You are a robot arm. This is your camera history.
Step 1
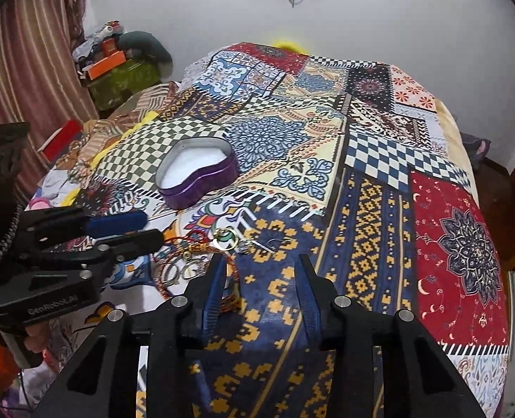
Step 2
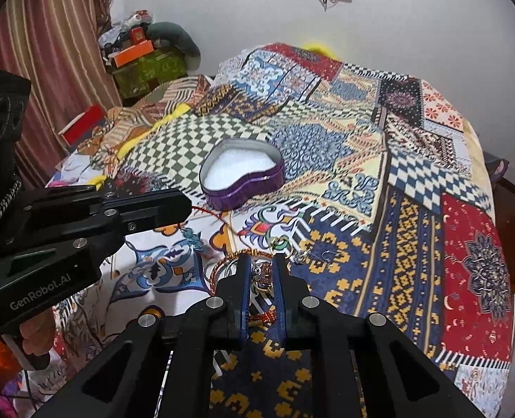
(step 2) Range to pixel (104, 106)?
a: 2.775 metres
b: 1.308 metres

b

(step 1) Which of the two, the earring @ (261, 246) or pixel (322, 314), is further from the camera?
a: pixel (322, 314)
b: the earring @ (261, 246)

b

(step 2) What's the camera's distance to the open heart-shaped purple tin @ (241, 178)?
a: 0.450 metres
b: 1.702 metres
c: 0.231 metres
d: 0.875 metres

c

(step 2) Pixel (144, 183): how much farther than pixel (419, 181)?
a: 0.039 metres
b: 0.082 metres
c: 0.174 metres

b

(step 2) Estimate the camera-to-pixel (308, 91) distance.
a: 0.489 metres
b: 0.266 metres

a

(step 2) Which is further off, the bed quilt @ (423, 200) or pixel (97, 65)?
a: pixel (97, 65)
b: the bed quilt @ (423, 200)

a

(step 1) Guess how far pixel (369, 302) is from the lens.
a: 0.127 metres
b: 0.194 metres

a

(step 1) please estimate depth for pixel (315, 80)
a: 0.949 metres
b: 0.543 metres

b

